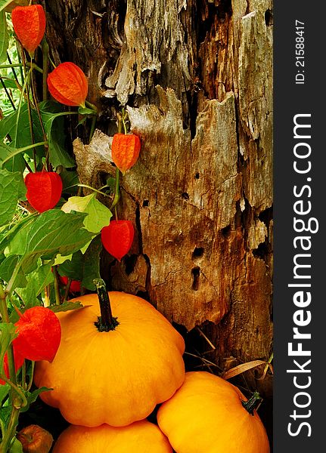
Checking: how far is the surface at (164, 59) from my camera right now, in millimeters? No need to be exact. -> About 1095 millimetres.
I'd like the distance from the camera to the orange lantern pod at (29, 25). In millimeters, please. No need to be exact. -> Its depth is about 1031 millimetres.
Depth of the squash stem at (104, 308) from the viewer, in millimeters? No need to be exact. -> I'd estimate 1059 millimetres.
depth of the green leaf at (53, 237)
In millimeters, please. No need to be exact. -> Maybe 951 millimetres.
